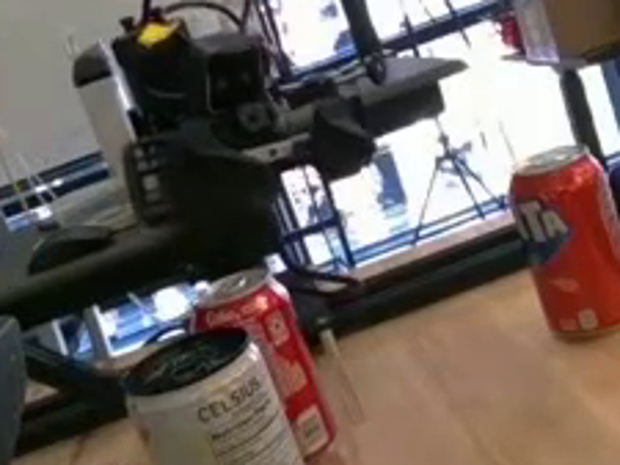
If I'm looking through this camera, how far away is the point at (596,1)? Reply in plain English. The point at (596,1) lies at roughly 249.2 centimeters from the camera.
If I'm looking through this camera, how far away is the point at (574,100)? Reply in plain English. The point at (574,100) lies at roughly 271.4 centimeters from the camera.
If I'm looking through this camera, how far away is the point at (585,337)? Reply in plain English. The point at (585,337) lies at roughly 61.6 centimeters from the camera.
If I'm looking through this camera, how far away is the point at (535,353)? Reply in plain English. The point at (535,353) lies at roughly 62.0 centimeters from the camera.
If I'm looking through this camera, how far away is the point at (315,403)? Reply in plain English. The point at (315,403) lies at roughly 57.8 centimeters from the camera.
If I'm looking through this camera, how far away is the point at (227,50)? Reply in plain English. The point at (227,50) lies at roughly 59.9 centimeters from the camera.
